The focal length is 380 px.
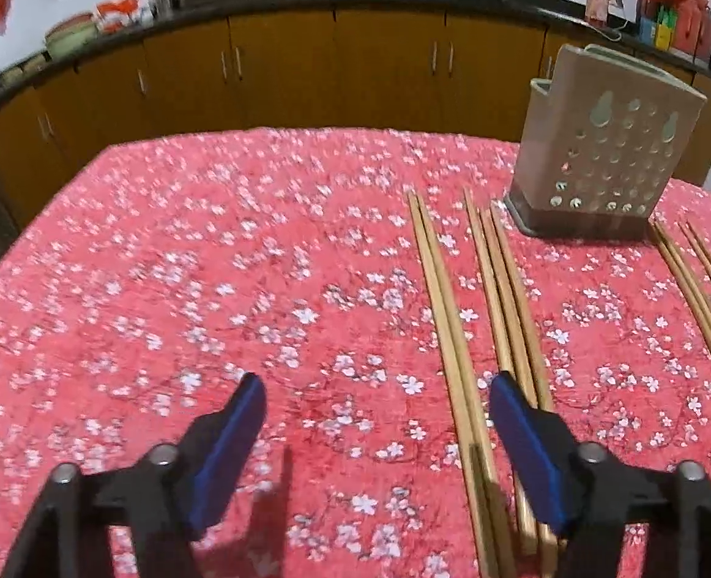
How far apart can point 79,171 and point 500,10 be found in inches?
71.02

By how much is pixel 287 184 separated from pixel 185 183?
4.11 inches

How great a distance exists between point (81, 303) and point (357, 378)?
20.5cm

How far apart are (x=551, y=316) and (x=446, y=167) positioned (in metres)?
0.183

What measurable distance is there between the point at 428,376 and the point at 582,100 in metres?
0.190

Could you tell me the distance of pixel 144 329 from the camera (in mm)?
204

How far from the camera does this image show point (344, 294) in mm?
223

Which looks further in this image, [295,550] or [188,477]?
[295,550]

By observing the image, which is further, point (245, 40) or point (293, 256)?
point (245, 40)

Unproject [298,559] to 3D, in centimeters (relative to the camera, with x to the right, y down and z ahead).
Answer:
(-2.5, 10.9, 12.2)

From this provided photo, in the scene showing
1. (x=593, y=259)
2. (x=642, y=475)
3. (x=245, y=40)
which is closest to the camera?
(x=642, y=475)

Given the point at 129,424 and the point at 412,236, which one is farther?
the point at 412,236

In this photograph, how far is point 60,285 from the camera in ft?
0.754

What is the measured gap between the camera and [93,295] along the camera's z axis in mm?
223

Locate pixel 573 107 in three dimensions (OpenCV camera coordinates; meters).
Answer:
(0.133, -0.113, 0.185)

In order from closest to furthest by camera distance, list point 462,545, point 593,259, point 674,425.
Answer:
point 462,545 → point 674,425 → point 593,259

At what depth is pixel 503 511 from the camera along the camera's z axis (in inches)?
5.20

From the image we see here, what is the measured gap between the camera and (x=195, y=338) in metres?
0.201

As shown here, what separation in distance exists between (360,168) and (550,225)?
173 mm

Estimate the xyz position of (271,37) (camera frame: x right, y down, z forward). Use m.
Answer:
(-0.313, -0.884, 1.094)

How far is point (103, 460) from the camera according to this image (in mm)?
145

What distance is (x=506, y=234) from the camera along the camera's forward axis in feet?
0.868

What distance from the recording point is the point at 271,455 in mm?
155
